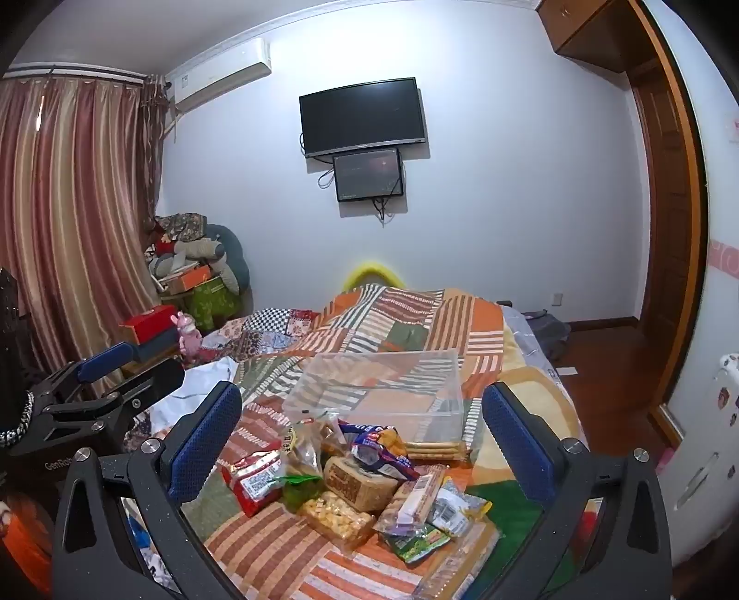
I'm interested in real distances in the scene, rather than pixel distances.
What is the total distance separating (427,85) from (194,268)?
1.856 meters

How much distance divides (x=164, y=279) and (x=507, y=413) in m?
1.945

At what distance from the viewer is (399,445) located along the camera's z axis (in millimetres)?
302

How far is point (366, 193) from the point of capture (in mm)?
1552

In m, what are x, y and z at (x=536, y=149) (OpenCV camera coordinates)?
(1.075, -0.963, 1.310)

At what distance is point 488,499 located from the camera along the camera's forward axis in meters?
0.251

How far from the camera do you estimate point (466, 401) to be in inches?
16.70

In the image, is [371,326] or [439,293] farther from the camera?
[439,293]

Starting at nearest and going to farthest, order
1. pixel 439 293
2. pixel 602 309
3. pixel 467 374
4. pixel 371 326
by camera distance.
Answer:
pixel 467 374 < pixel 371 326 < pixel 439 293 < pixel 602 309

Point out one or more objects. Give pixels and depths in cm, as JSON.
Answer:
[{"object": "bed", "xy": [369, 323], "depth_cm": 82.8}]

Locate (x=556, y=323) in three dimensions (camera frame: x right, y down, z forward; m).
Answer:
(1.139, 0.102, 1.383)

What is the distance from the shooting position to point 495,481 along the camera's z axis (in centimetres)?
27.5

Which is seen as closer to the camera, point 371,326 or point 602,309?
point 371,326

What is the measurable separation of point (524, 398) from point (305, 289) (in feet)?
5.507

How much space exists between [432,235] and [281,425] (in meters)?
1.462

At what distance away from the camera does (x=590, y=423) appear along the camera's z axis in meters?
0.910

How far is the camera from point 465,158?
143.7 cm

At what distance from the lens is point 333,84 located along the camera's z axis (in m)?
1.393
